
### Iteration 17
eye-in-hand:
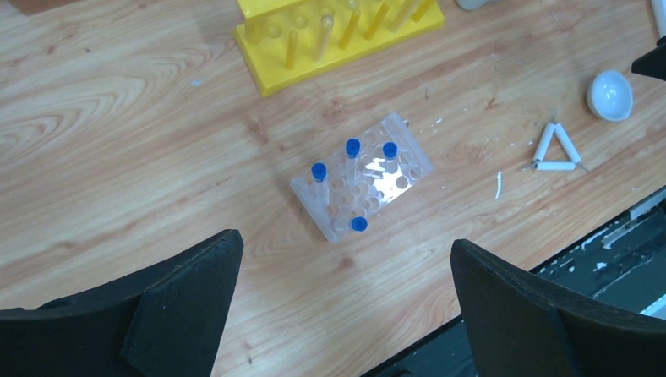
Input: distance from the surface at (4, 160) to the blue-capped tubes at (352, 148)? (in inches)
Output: roughly 12.8 inches

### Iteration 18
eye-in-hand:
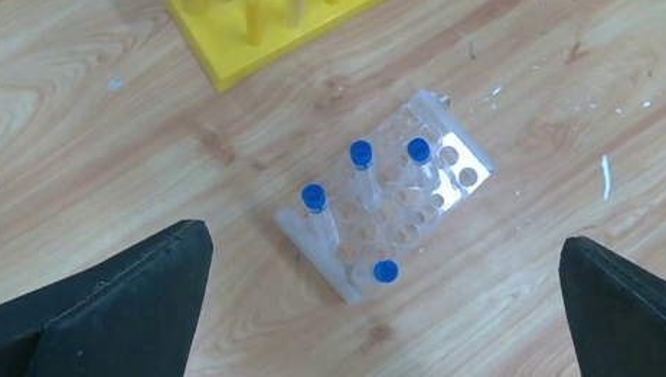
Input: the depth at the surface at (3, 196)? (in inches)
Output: It's roughly 16.4 inches from the lens.
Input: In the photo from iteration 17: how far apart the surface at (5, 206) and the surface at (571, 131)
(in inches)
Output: About 24.8 inches.
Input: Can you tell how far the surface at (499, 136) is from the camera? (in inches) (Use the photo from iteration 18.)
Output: 18.0 inches.
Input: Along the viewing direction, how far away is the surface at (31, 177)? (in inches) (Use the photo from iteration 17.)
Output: 13.8 inches from the camera.
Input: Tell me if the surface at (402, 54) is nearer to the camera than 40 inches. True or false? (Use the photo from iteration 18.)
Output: True
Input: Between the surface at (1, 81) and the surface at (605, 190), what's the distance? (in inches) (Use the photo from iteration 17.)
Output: That's roughly 27.0 inches.
